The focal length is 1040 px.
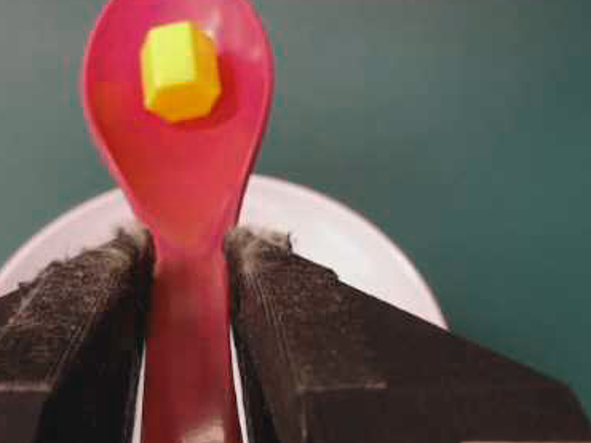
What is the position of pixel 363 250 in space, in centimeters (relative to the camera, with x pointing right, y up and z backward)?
(2.2, -0.9, -34.2)

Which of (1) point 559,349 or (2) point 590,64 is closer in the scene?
(1) point 559,349

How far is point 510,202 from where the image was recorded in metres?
0.42

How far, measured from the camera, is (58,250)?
0.35m

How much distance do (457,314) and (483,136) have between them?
0.284ft

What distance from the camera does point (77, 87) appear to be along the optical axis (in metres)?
0.46

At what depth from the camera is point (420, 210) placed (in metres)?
0.42

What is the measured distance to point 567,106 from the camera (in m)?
0.45

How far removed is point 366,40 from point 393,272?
0.17 meters

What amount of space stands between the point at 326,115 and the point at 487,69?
75 millimetres

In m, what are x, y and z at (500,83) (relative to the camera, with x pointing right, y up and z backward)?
(0.088, 0.059, -0.455)

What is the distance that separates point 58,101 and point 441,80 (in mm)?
167

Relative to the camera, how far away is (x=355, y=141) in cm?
43.6

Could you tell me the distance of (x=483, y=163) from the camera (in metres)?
0.43

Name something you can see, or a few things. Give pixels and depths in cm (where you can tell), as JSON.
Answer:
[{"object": "white bowl", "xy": [339, 232], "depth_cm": 34.8}, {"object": "pink-red spoon", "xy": [179, 130]}, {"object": "yellow hexagonal prism block", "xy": [179, 69]}]

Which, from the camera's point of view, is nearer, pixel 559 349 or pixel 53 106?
pixel 559 349

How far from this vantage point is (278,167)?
42.9 centimetres
